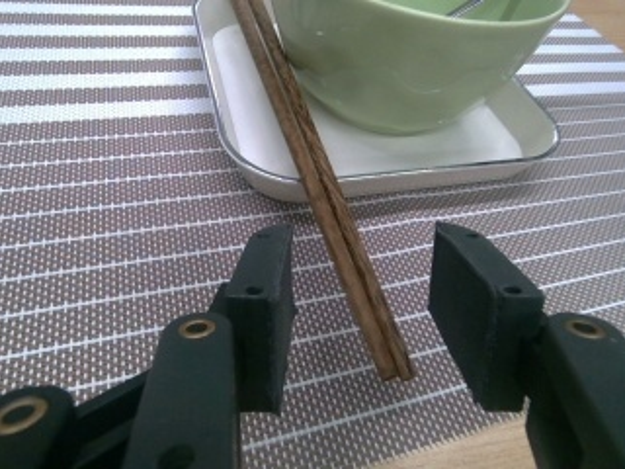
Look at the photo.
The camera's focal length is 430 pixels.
Prompt: Looking at this photo, what's the depth of the brown chopsticks @ x=321, y=186? I need it in metres.
Response: 0.137m from the camera.

Prompt: Looking at this photo, what's the depth of pixel x=530, y=149? I need it in metres.
Response: 0.198m from the camera.

Prompt: Looking at this photo, what's the depth of pixel x=122, y=22? I need it in metres.
Response: 0.226m from the camera.

Prompt: Looking at this photo, what's the depth of pixel x=192, y=57? I need it in metres.
Response: 0.215m from the camera.

Prompt: Looking at this photo, what's the depth of pixel x=422, y=28? I need it in metres.
Response: 0.131m from the camera.

